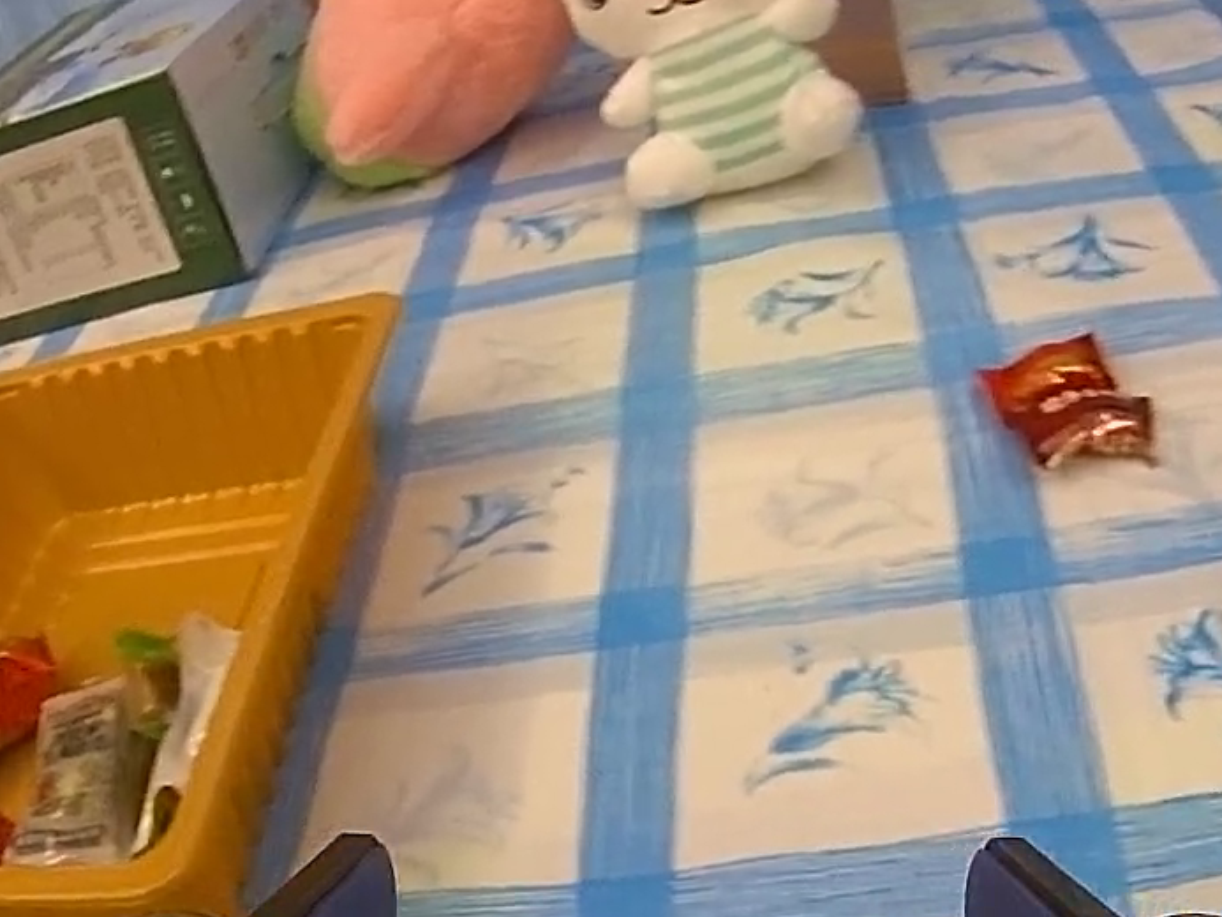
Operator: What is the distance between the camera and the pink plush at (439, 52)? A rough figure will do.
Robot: About 65 cm
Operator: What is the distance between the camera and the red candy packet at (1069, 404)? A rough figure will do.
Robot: About 43 cm
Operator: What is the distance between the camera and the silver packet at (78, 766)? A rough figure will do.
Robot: About 39 cm
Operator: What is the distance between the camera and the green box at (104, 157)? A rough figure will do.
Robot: About 62 cm
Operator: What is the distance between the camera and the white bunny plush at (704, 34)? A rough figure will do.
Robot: About 57 cm
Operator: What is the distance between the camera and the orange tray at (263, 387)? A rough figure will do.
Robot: About 50 cm
